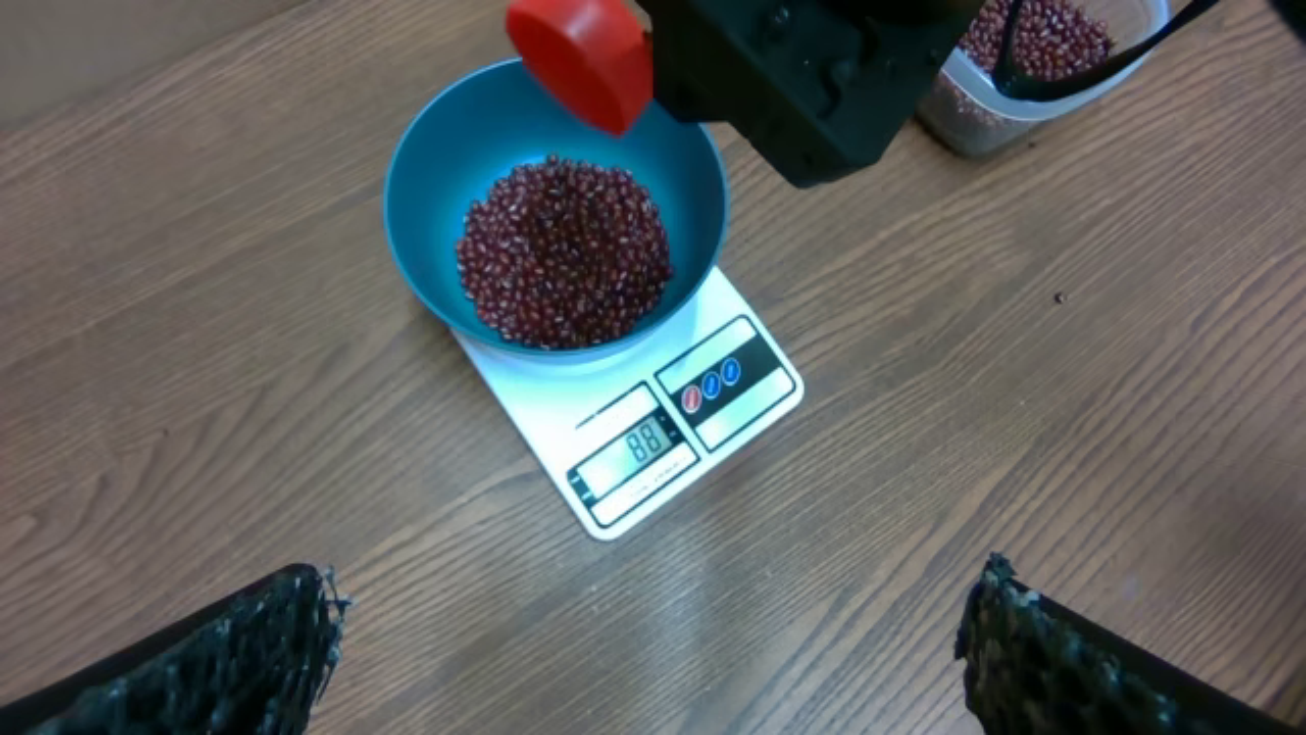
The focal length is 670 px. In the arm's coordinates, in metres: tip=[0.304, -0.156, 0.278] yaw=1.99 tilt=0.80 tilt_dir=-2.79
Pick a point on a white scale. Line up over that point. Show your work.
White scale: pixel (633, 419)
Going straight down, the gripper lands at: (616, 604)
Offset right in the image ≈ 0.007 m
Offset up in the image ≈ 0.099 m
Image right, in the arm's axes = (cos(yaw), sin(yaw)) = (cos(1.99), sin(1.99)) = (-0.407, 0.913)
Image up, in the arm's axes = (-sin(yaw), cos(yaw)) = (-0.913, -0.407)
Move = offset right × image right + offset up × image up = 0.007 × (-0.407, 0.913) + 0.099 × (-0.913, -0.407) = (-0.093, -0.034) m
Goal = tip + move = (0.304, -0.156) + (-0.093, -0.034) = (0.211, -0.190) m
Distance to move = √((-0.093)² + (-0.034)²) = 0.099 m
Lined up before the move (within 0.02 m)? 0.099 ≥ 0.02, so no
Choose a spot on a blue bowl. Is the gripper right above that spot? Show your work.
Blue bowl: pixel (492, 125)
Going straight down, the gripper lands at: (616, 604)
Offset right in the image ≈ -0.076 m
Offset up in the image ≈ 0.249 m
Image right, in the arm's axes = (cos(yaw), sin(yaw)) = (cos(1.99), sin(1.99)) = (-0.407, 0.913)
Image up, in the arm's axes = (-sin(yaw), cos(yaw)) = (-0.913, -0.407)
Move = offset right × image right + offset up × image up = -0.076 × (-0.407, 0.913) + 0.249 × (-0.913, -0.407) = (-0.196, -0.171) m
Goal = tip + move = (0.304, -0.156) + (-0.196, -0.171) = (0.108, -0.327) m
Distance to move = √((-0.196)² + (-0.171)²) = 0.260 m
Lined up (within 0.02 m)? 0.260 ≥ 0.02, so no
